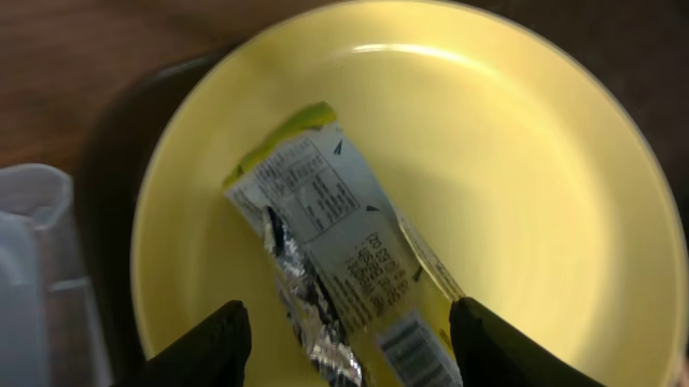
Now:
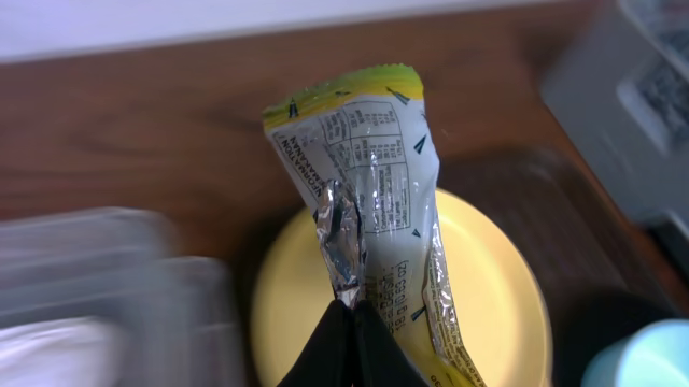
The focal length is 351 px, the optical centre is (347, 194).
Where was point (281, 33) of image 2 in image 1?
out of view
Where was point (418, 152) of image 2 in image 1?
moved
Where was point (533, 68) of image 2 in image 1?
out of view
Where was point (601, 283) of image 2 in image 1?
out of view
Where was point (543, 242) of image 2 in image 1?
[648, 96]
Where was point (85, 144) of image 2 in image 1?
out of view
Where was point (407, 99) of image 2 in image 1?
moved
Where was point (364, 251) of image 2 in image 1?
moved
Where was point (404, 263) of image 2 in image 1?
moved
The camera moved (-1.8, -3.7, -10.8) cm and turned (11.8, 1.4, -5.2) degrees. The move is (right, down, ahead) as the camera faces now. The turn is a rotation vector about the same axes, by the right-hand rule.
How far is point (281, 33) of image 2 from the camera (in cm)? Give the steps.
Match in image 1: out of view, so can't triangulate
Estimated depth ≈ 36.1 cm
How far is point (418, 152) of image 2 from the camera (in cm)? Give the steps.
Match in image 1: it moved, so can't triangulate
Estimated depth ≈ 10.0 cm
